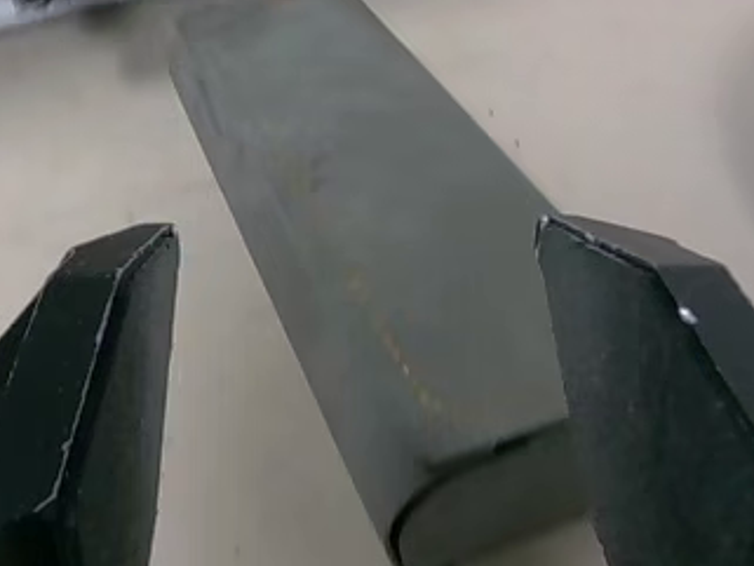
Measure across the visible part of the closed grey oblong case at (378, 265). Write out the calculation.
Physical size ~ 5.6 cm
Opposite edges: (277, 311), (539, 194)
Size in the image = sqrt((539 - 277)**2 + (311 - 194)**2) = 287 px
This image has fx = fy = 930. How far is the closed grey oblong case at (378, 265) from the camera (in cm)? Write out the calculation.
Distance from the camera = focal length * physical size / size in the image = 930 * 5.6 / 287 = 18.1 cm
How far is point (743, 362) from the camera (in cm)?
6.8
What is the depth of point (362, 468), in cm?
14.0
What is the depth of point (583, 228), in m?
0.10
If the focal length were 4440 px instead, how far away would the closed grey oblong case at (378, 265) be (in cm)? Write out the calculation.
Distance from the camera = focal length * physical size / size in the image = 4440 * 5.6 / 287 = 86.6 cm
